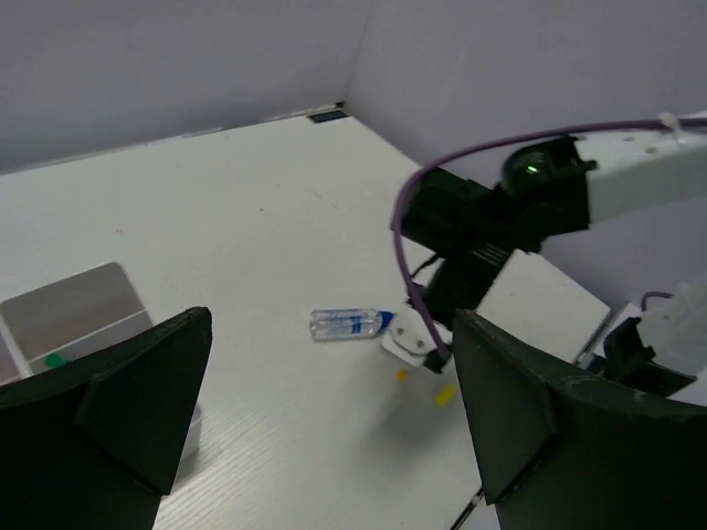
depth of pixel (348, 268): 64.5cm.
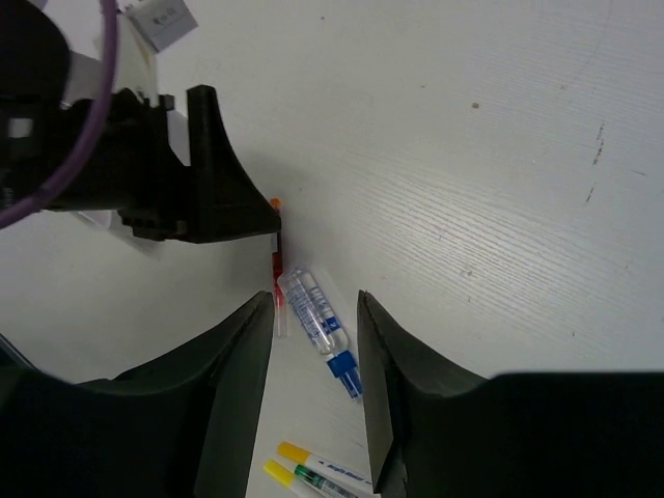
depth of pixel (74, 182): 22.9cm.
